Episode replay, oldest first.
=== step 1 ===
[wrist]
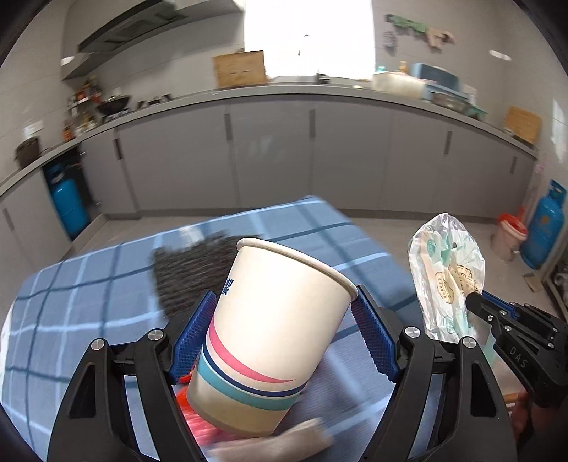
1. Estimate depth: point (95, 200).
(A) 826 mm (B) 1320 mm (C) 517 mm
B
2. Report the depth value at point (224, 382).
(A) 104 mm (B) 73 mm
B
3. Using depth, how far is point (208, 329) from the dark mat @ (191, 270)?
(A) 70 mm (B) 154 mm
B
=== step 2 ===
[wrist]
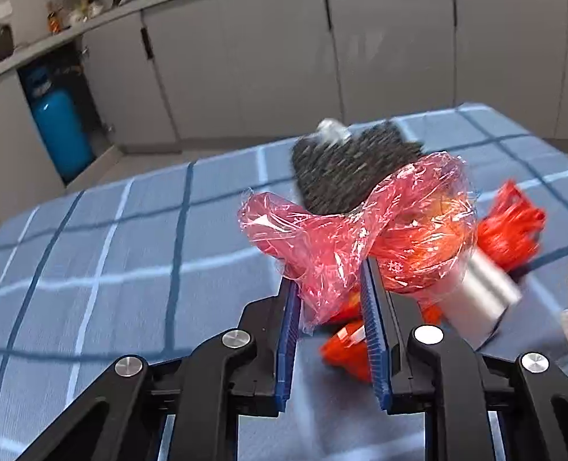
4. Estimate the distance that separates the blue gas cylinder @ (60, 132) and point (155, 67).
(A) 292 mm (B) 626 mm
B
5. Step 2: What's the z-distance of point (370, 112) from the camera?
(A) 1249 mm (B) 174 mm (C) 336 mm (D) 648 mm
A
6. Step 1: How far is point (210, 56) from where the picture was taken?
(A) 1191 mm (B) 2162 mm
A
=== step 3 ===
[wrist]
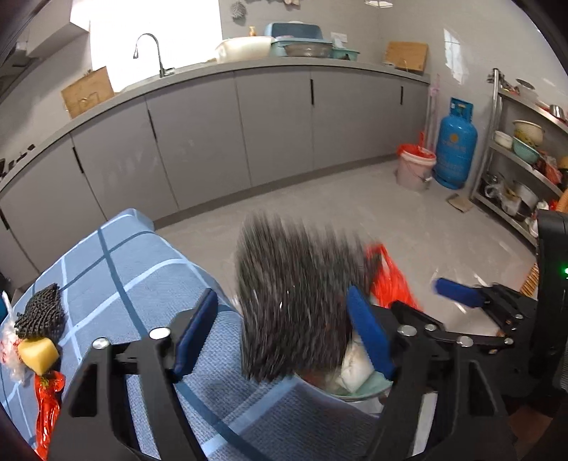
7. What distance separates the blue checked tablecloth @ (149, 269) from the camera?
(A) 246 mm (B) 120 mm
A
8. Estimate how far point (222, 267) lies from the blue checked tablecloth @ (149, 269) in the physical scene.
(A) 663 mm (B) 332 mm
A
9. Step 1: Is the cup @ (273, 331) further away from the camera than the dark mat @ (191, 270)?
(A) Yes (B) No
B
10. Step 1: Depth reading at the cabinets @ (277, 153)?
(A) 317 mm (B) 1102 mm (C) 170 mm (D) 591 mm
B
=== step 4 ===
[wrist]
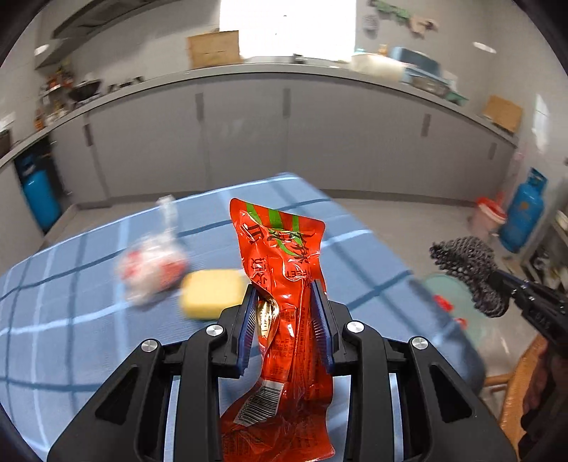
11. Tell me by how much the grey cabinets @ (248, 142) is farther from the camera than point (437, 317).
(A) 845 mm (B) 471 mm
A
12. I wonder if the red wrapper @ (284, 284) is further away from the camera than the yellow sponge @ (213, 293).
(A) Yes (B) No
B
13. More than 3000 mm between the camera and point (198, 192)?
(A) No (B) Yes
A
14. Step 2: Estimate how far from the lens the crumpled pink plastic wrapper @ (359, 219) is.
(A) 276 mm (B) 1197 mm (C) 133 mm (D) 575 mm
C
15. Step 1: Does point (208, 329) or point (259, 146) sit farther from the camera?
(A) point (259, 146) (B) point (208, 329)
A
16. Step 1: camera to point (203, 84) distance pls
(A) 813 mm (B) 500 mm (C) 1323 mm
C
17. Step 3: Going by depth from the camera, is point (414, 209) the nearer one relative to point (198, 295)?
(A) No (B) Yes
A
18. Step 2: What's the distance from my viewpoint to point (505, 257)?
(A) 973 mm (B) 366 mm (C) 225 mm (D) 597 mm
C
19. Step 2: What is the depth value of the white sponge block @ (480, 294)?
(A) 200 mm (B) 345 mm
A
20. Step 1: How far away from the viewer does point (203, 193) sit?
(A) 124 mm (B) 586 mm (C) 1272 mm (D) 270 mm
C
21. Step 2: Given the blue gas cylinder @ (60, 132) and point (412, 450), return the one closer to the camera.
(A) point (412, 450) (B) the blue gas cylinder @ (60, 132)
A
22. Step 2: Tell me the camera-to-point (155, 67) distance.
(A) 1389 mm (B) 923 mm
A
